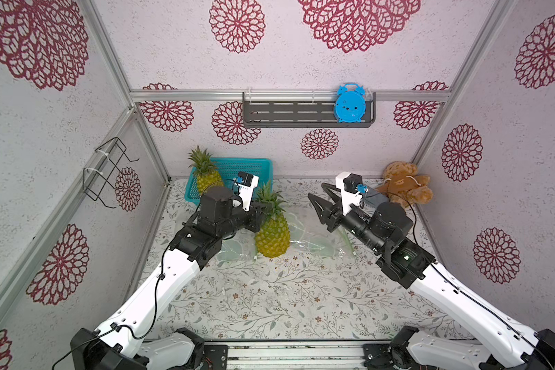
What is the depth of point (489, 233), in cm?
81.8
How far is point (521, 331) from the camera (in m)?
0.410
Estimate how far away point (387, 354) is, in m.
0.757
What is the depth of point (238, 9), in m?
0.757
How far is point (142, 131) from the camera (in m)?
1.035
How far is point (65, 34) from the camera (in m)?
0.679
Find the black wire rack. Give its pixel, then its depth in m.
(92, 180), 0.734 m
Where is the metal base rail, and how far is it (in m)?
(347, 359), 0.769 m
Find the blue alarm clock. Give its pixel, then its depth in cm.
(350, 104), 90.2 cm
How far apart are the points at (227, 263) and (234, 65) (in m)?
0.707
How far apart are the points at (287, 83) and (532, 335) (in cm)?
90.8
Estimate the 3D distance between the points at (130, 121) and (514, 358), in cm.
116.7
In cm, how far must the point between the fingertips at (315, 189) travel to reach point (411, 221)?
23.3
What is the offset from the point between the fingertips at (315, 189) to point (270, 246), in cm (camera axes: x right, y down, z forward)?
-11.5, 16.5, 12.4
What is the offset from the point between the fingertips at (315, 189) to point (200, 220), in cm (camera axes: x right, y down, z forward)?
-26.1, 7.1, -9.1
